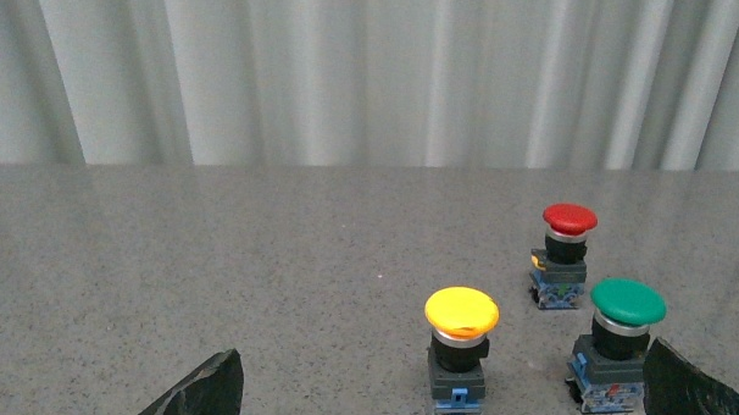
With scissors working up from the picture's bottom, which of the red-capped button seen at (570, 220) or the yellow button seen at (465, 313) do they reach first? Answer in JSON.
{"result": "the yellow button"}
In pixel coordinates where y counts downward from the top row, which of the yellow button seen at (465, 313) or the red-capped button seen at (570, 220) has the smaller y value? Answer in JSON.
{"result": "the red-capped button"}
